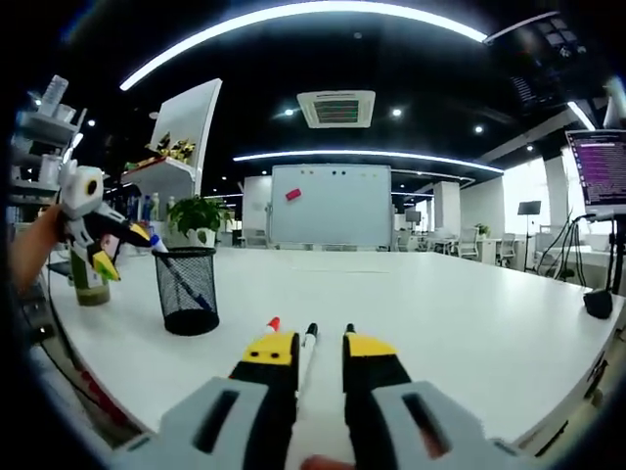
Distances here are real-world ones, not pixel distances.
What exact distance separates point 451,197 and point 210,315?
6964 mm

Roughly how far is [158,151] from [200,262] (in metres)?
1.20

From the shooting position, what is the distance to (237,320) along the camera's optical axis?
0.24 m

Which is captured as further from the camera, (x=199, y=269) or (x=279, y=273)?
(x=279, y=273)

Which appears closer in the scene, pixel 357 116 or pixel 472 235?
pixel 357 116

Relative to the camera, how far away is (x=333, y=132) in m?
3.76

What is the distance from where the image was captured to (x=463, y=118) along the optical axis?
2690 millimetres

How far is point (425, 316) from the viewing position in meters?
0.26

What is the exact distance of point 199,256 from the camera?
0.19 metres

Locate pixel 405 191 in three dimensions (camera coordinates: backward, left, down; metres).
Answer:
(-5.790, -2.444, -1.315)

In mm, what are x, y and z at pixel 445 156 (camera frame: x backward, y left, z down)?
(-4231, -3020, -1965)

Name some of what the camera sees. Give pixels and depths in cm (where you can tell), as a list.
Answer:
- black-capped marker (311,335): 19.5 cm
- blue-capped marker (156,241): 17.5 cm
- red-capped marker (273,324): 22.0 cm
- potted plant (201,214): 87.7 cm
- black mesh pen holder (188,289)
- monitor (599,172)

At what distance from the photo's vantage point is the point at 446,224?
220.39 inches

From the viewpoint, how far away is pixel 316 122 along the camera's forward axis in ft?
8.92

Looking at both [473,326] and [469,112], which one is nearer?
[473,326]

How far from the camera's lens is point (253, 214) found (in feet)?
16.91

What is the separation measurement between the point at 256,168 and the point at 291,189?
4235 millimetres

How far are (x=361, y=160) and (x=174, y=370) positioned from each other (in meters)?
5.36
